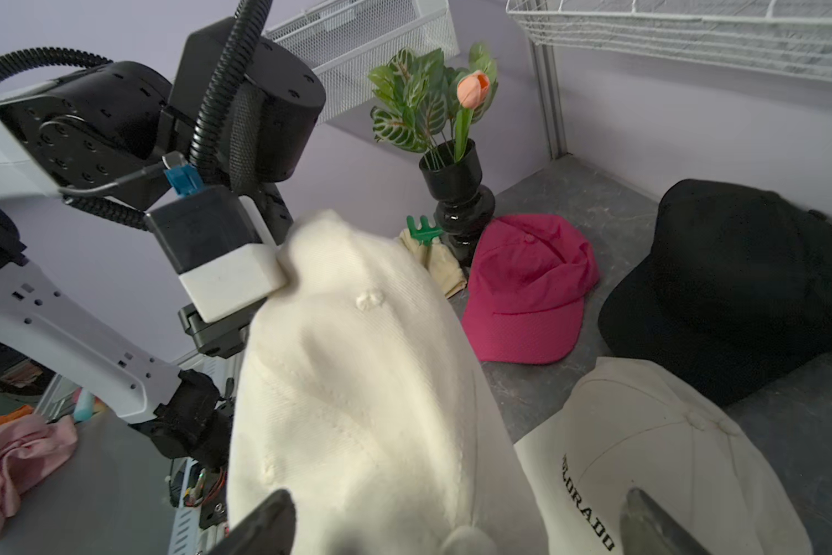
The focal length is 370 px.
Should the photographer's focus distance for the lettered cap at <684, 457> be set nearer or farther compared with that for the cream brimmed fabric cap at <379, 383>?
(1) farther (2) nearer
(1) farther
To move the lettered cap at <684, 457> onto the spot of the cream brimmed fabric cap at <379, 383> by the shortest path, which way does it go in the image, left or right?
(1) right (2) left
(2) left
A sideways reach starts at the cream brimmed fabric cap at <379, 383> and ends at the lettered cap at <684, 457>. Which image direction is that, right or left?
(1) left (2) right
(2) right
